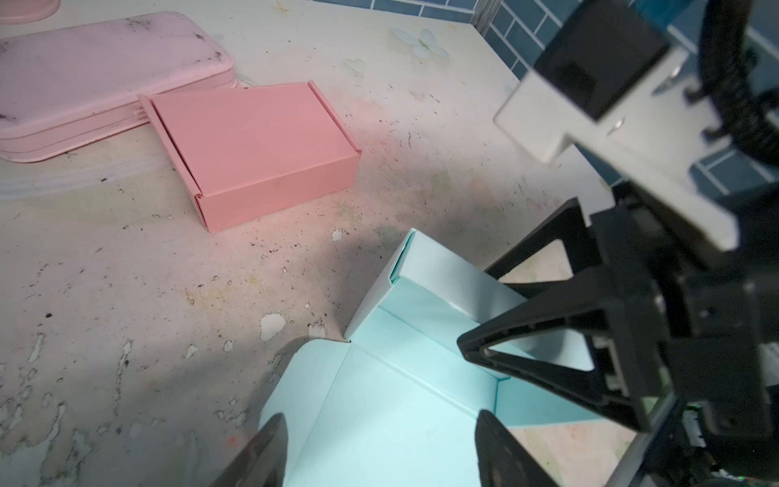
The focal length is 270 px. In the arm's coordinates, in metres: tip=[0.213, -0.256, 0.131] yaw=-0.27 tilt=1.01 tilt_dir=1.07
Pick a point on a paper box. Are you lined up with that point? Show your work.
Paper box: pixel (379, 401)
Where the gripper would land, going straight down: (317, 428)
Error right in the image ~ 0.047 m
Error up in the image ~ 0.017 m
Image right, in the arm's axes = (cos(yaw), sin(yaw)) = (cos(-0.27), sin(-0.27)) = (0.964, -0.267)
Image up, in the arm's axes = (-sin(yaw), cos(yaw)) = (0.267, 0.964)
Move = error right * image right + error up * image up = 0.047 * (0.964, -0.267) + 0.017 * (0.267, 0.964) = (0.050, 0.004) m
Target = tip + move = (0.213, -0.256) + (0.050, 0.004) = (0.263, -0.252) m
Length of the move = sqrt(0.050**2 + 0.004**2) = 0.050 m
Lined up (within 0.02 m)? 0.050 >= 0.02, so no
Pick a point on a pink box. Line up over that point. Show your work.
Pink box: pixel (261, 146)
Where the gripper would land, going straight down: (317, 428)
Error right in the image ~ -0.075 m
Error up in the image ~ 0.200 m
Image right, in the arm's axes = (cos(yaw), sin(yaw)) = (cos(-0.27), sin(-0.27)) = (0.964, -0.267)
Image up, in the arm's axes = (-sin(yaw), cos(yaw)) = (0.267, 0.964)
Move = error right * image right + error up * image up = -0.075 * (0.964, -0.267) + 0.200 * (0.267, 0.964) = (-0.019, 0.213) m
Target = tip + move = (0.213, -0.256) + (-0.019, 0.213) = (0.194, -0.043) m
Length of the move = sqrt((-0.019)**2 + 0.213**2) = 0.214 m
Lined up to begin with (within 0.02 m)? 0.214 >= 0.02, so no
